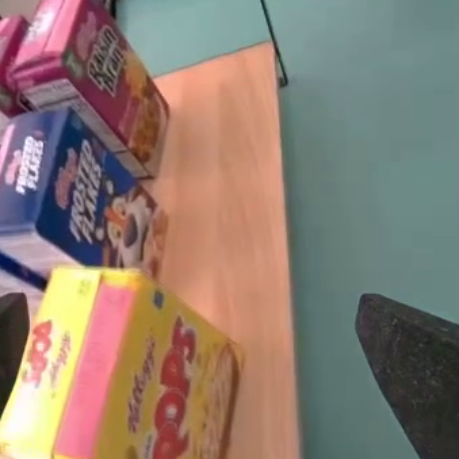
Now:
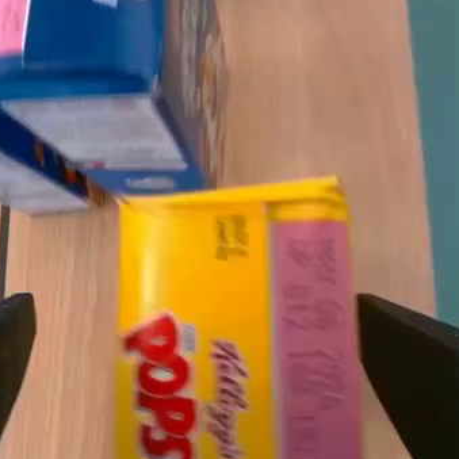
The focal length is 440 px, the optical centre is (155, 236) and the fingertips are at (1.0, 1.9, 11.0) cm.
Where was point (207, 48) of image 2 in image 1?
[116, 205]
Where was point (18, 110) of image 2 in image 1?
out of view
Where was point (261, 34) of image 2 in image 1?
[191, 193]
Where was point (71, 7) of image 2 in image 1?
[7, 194]
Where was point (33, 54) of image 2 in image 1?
out of view
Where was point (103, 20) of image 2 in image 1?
[19, 200]
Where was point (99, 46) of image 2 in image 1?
[16, 211]
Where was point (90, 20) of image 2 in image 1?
[14, 200]
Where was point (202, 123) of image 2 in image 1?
[108, 247]
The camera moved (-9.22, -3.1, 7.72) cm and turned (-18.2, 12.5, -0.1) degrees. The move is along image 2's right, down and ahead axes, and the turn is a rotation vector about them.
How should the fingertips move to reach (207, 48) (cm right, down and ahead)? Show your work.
Match in image 1: (116, 205)
Lens distortion: small
With the camera's turn undone = (116, 205) rotated by (18.2, -12.5, 0.1) degrees = (8, 50)
Parallax in x = 8 − 207 = -199 px
Pixels from centre = 8 − 155 = -147 px
Depth = (focal length × move right − pixels from centre × move ahead) ÷ parallax = (440 × (-9.22) − (-147) × 7.72) ÷ (-199) = (-4056.8 − (-1134.84)) ÷ (-199) = -2921.96 ÷ (-199) = 14.7 cm
Right of the camera = (x − centre x) × depth ÷ focal length = (207 − 155) × 14.7 ÷ 440 = 1.7 cm
Down from the camera = (y − centre y) × depth ÷ focal length = (48 − 236) × 14.7 ÷ 440 = -6.3 cm
Offset = (right, down, depth) − fingertips = (1.7, -6.3, 14.7) − (1.0, 1.9, 11.0) = (0.7, -8.2, 3.7) cm
Would closing now pinch that exact spot? no
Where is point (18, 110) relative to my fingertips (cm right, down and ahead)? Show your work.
Match in image 1: out of view, so can't triangulate
Depth by eye ≈ 10.4 cm
Right of the camera = (x − centre x) × depth ÷ focal length = (18 − 155) × 10.4 ÷ 440 = -3.2 cm
Down from the camera = (y − centre y) × depth ÷ focal length = (110 − 236) × 10.4 ÷ 440 = -3.0 cm
Offset = (right, down, depth) − fingertips = (-3.2, -3.0, 10.4) − (1.0, 1.9, 11.0) = (-4.2, -4.9, -0.6) cm
Would closing now pinch that exact spot? no
